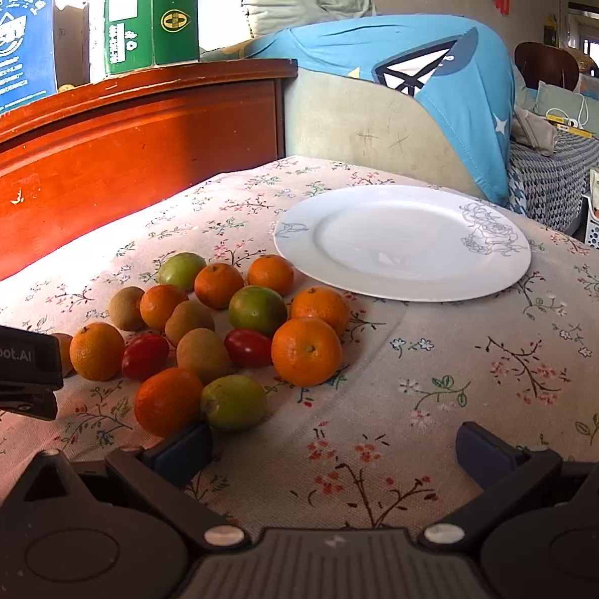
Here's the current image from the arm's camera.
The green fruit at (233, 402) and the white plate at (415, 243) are 8 in apart.
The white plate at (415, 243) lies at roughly 11 in from the camera.
